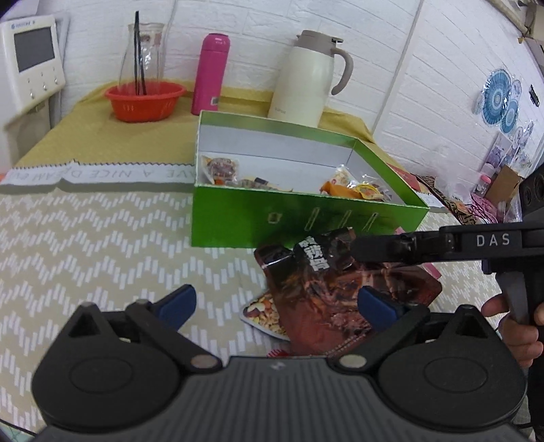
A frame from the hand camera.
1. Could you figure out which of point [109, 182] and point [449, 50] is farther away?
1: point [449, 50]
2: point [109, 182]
1
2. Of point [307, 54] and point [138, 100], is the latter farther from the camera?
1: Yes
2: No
2
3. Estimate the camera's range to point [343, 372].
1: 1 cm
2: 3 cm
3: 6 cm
3
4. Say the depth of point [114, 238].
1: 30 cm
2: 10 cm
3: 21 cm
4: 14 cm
3
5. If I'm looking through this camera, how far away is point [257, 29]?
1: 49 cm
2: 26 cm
1
